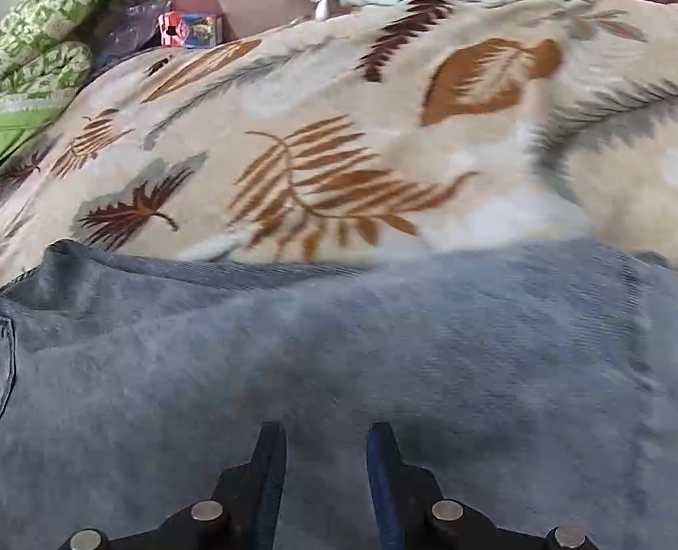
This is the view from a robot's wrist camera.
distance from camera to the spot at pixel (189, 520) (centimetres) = 6.7
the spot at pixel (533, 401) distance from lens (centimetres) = 10.9
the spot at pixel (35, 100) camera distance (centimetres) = 47.6
